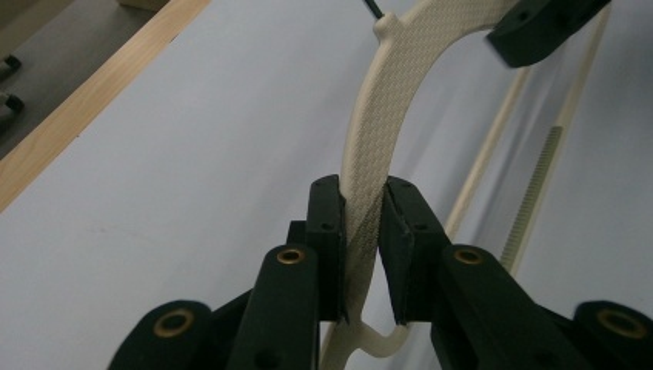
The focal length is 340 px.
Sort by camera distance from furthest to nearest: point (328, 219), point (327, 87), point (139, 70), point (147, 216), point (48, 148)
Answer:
point (139, 70) → point (48, 148) → point (327, 87) → point (147, 216) → point (328, 219)

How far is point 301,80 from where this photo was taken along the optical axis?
0.26 meters

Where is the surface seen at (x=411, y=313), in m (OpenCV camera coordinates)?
(0.020, 0.030, 0.077)

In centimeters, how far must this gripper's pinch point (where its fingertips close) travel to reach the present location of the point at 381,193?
2.3

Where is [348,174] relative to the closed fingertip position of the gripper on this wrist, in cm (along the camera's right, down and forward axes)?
(-0.4, -1.0, -2.5)

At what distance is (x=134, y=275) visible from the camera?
0.686 ft

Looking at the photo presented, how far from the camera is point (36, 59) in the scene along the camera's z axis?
1.59 meters

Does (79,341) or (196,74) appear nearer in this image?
(79,341)

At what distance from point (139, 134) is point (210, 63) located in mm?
87

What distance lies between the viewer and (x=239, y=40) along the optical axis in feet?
1.00

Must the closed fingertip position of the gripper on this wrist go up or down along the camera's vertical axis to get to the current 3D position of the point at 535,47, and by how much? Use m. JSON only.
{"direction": "up", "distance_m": 0.047}

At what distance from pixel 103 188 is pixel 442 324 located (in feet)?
0.87

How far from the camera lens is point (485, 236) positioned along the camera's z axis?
0.18 meters

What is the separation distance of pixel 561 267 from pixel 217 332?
168 mm

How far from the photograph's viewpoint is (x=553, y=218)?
6.81 inches

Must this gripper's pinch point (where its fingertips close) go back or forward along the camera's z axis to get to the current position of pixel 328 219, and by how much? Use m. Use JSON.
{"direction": "back", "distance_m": 0.033}

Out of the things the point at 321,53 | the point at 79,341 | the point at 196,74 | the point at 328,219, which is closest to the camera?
the point at 328,219

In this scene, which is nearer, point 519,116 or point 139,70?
point 519,116

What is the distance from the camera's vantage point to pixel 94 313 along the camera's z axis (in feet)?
0.66

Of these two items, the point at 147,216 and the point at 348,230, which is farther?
the point at 147,216

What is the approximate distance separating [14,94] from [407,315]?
2.02 m

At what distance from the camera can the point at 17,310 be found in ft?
0.70

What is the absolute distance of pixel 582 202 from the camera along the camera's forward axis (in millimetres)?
173

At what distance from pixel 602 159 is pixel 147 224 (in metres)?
0.28

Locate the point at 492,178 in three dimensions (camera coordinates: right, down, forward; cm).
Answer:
(9.4, -0.4, 19.1)

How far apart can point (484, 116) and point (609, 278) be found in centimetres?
10.9

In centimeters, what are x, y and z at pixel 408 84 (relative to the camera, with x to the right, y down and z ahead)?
(2.2, -2.7, 8.9)
